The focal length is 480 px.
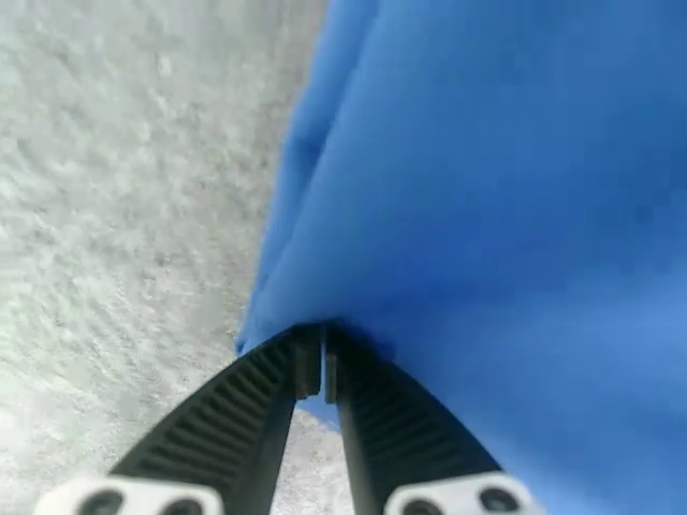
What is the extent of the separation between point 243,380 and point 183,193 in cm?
5.2

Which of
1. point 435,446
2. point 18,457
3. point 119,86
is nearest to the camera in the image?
point 435,446

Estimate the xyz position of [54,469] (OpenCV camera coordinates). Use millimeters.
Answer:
(-147, 104, 237)

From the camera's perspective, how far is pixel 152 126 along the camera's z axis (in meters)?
0.115

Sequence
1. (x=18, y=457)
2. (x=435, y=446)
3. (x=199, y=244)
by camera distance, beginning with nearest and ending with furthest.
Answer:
(x=435, y=446), (x=199, y=244), (x=18, y=457)

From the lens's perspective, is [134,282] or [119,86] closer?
[119,86]

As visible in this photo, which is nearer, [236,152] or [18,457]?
[236,152]

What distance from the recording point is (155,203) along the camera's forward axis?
129 millimetres

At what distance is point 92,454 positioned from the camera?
0.723ft

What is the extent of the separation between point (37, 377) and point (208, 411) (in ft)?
0.448

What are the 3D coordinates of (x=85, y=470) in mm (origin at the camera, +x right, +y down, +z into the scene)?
(-128, 101, 231)

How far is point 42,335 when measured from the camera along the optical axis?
173 millimetres

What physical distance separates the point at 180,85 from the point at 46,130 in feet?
0.133

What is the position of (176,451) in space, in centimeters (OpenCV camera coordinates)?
(-3.1, 3.3, 8.4)

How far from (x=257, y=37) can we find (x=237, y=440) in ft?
0.257

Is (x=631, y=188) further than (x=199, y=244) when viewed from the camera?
No

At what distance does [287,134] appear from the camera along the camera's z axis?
4.33 inches

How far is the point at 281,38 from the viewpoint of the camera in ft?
0.317

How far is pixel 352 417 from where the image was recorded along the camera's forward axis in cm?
9.9

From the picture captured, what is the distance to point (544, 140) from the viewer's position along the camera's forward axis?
96 mm

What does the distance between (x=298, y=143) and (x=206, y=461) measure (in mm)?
67

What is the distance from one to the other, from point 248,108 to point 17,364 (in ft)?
0.499

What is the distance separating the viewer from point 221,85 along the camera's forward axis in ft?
0.346
